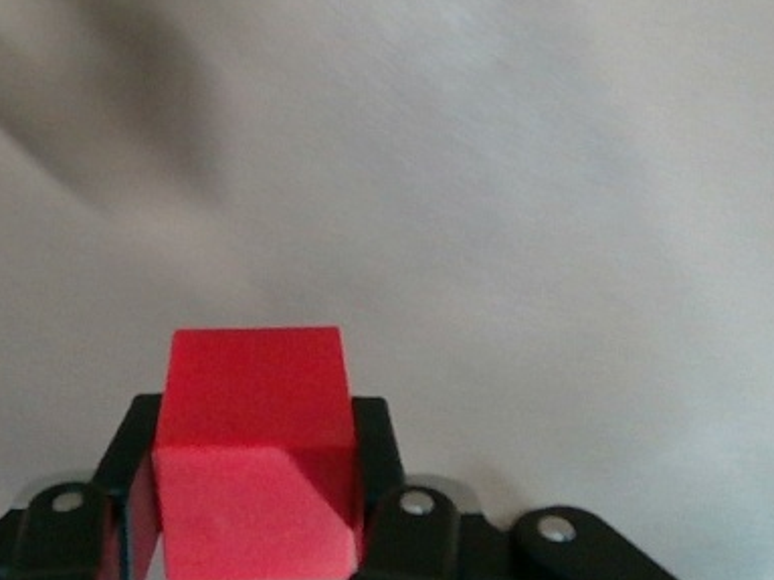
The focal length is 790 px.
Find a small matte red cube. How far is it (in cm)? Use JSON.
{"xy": [255, 441], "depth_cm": 13.8}
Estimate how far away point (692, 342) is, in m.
0.282
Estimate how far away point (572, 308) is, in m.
0.264
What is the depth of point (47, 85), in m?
0.193
